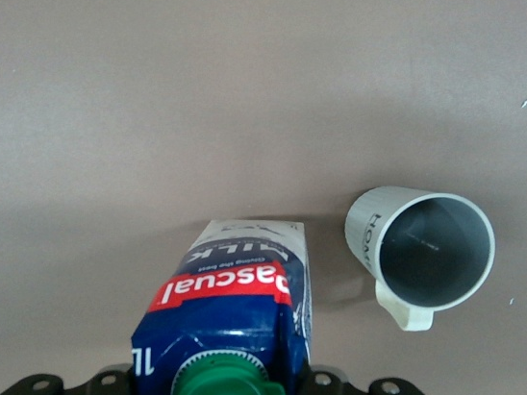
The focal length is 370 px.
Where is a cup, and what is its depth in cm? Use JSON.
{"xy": [425, 242], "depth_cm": 32.8}
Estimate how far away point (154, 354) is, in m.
0.115
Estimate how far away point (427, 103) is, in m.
0.326
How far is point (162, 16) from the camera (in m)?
0.315
